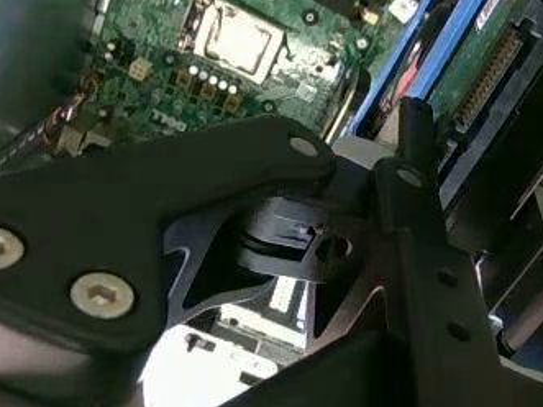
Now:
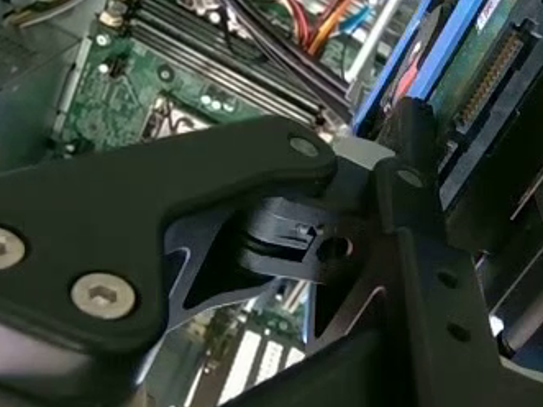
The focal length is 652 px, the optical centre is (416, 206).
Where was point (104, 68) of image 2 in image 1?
out of view
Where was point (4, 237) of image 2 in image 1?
on the gripper
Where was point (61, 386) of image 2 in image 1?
on the gripper
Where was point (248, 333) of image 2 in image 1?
hidden
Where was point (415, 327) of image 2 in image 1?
on the gripper
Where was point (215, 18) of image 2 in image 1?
out of view
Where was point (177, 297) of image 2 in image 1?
on the gripper
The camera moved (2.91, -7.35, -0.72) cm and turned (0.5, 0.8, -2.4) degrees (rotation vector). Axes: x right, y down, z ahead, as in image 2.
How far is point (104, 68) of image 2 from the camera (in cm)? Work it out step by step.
In image 1: out of view, so can't triangulate
Estimated depth ≈ 41.7 cm
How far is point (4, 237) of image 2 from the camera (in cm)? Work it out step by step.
In image 1: it moves with the camera, so can't triangulate
Estimated depth ≈ 6.9 cm
